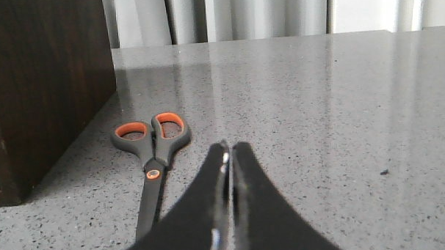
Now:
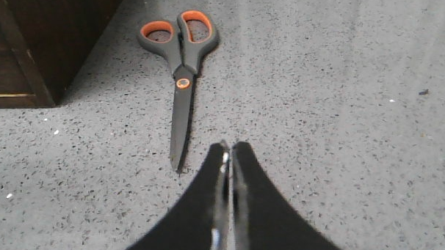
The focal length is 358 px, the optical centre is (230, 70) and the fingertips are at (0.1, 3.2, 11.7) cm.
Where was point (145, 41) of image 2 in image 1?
[119, 140]
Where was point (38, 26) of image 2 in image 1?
[16, 119]
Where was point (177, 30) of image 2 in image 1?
[150, 129]
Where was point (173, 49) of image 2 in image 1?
[146, 145]
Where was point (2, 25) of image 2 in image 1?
out of view
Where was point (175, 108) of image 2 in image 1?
[143, 197]
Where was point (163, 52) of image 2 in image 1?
[135, 149]
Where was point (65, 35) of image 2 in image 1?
[41, 133]
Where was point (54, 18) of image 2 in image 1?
[32, 115]
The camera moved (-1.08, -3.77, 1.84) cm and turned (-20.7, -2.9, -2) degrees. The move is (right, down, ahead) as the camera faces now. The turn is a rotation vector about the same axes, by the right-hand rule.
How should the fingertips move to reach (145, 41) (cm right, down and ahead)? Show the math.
Same point in image 1: (119, 140)
Lens distortion: small
Without the rotation = (119, 140) rotated by (20.7, 2.9, 2) degrees = (139, 6)
Parallax in y = 6 − 41 = -35 px
Pixels from centre = 6 − 70 = -64 px
Depth = (focal length × move down − pixels from centre × move ahead) / parallax = (358 × (-3.77) − (-64) × 1.84) / (-35) = (-1349.66 − (-117.76)) / (-35) = -1231.9 / (-35) = 35.2 cm
Right of the camera = (x − centre x) × depth / focal length = (145 − 230) × 35.2 / 358 = -8.4 cm
Down from the camera = (y − centre y) × depth / focal length = (41 − 70) × 35.2 / 358 = -2.9 cm
From the fingertips = (right, down, depth) − fingertips = (-8.4, -2.9, 35.2) − (0.1, 3.2, 11.7) = (-8.5, -6.1, 23.5) cm
Between the fingers? no
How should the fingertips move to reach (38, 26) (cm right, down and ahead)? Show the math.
Same point in image 1: (16, 119)
Lens distortion: small
Without the rotation = (16, 119) rotated by (20.7, 2.9, 2) degrees = (37, -19)
Parallax in y = -19 − 26 = -45 px
Pixels from centre = -19 − 70 = -89 px
Depth = (focal length × move down − pixels from centre × move ahead) / parallax = (358 × (-3.77) − (-89) × 1.84) / (-45) = (-1349.66 − (-163.76)) / (-45) = -1185.9 / (-45) = 26.4 cm
Right of the camera ≈ -14.0 cm
Down from the camera ≈ -3.3 cm
From the fingertips = (right, down, depth) − fingertips = (-14.0, -3.3, 26.4) − (0.1, 3.2, 11.7) = (-14.1, -6.5, 14.7) cm
Between the fingers? no
